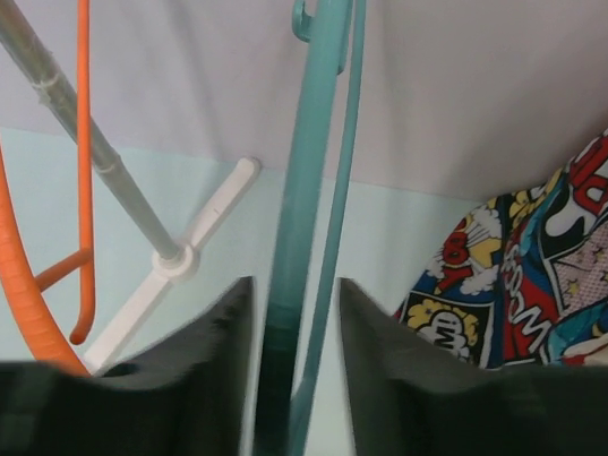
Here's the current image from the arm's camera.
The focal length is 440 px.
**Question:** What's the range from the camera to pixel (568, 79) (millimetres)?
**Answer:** roughly 430 mm

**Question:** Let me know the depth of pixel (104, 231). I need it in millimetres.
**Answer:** roughly 641 mm

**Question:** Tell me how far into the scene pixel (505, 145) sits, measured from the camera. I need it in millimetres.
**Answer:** roughly 532 mm

